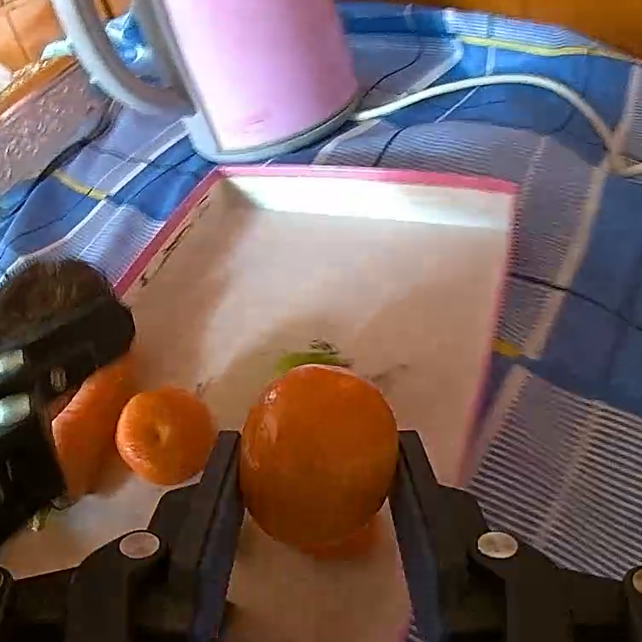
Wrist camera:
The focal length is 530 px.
Question: I'm curious how wide the orange at (320, 438) is. A rough figure will do.
Answer: Probably around 33 mm.

Question: What is the distance between the camera and the pink kettle at (234, 10)? A rough figure will do.
Answer: Maybe 298 mm.

